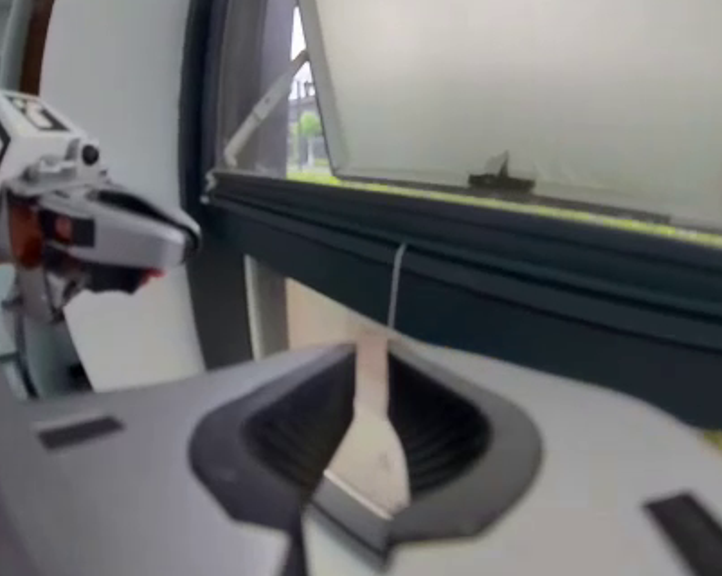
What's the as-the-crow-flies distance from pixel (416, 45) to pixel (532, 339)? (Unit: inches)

That's roughly 19.1 in.

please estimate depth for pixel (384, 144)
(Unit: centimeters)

Somewhere near 52.5 cm.

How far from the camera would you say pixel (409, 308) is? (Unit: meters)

It's 0.232 m away.

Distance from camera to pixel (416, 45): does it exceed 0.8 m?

Nope.

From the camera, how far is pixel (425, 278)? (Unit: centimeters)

Depth: 20.8 cm.

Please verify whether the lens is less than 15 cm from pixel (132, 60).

Nope.

